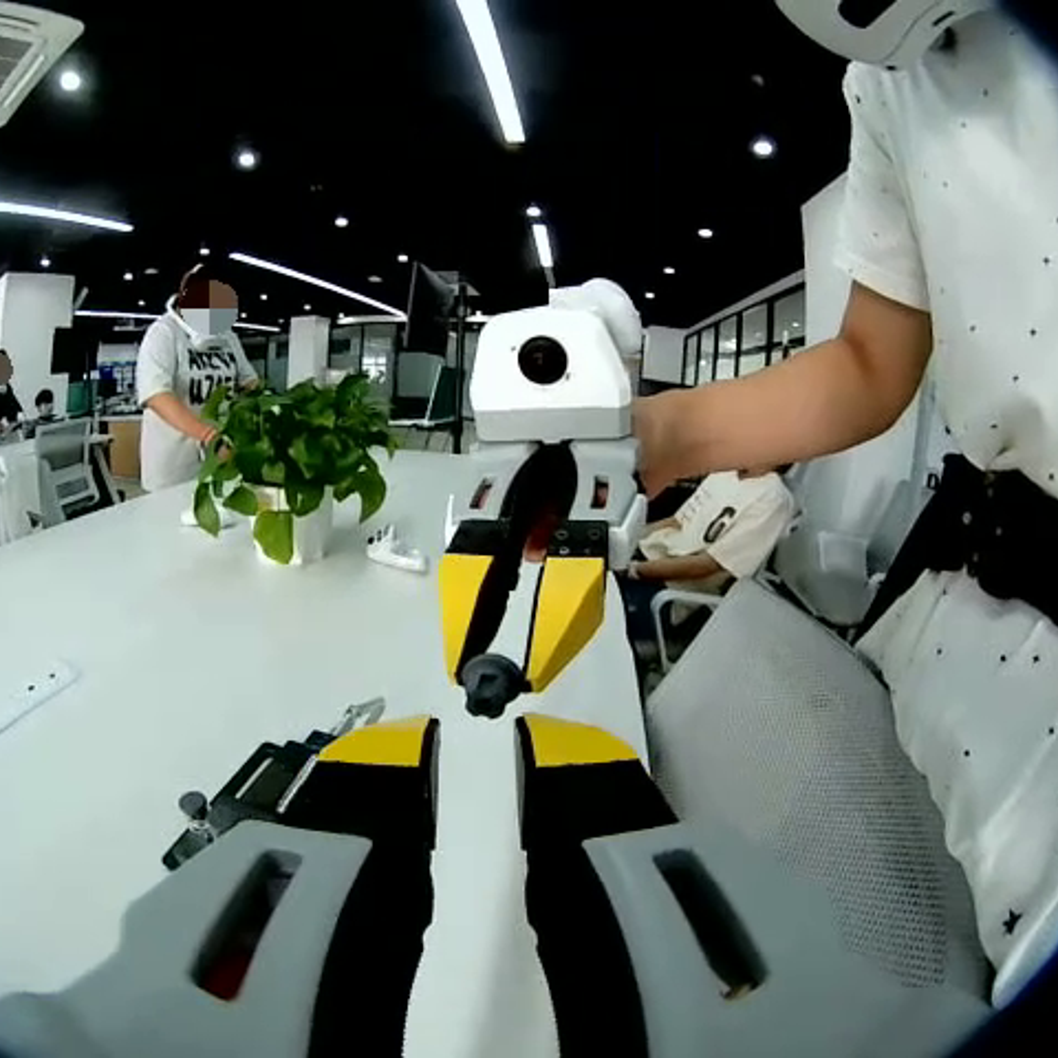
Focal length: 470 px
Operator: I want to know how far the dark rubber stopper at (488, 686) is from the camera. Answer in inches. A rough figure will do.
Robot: about 5 in
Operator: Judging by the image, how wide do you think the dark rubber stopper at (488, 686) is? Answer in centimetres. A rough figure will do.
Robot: about 2 cm
